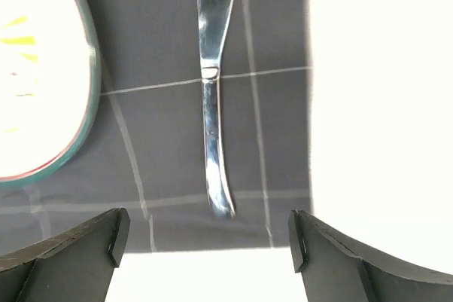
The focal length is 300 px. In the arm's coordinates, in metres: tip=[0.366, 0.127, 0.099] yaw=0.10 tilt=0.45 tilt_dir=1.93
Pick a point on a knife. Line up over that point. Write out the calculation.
Knife: at (213, 11)
Where the gripper would land: (224, 160)
Offset right in the image: about -0.007 m
Offset up in the image: about 0.096 m
Image right, in the arm's axes = (cos(yaw), sin(yaw)) = (cos(0.10), sin(0.10)) = (0.995, 0.100)
Image up, in the arm's axes = (-sin(yaw), cos(yaw)) = (-0.100, 0.995)
Move = offset right * image right + offset up * image up = -0.007 * (0.995, 0.100) + 0.096 * (-0.100, 0.995) = (-0.017, 0.095) m
New position = tip + move = (0.366, 0.127) + (-0.017, 0.095) = (0.349, 0.222) m
Length of the move = sqrt((-0.017)^2 + 0.095^2) = 0.097 m
Lined up already (within 0.02 m)? 0.097 >= 0.02, so no
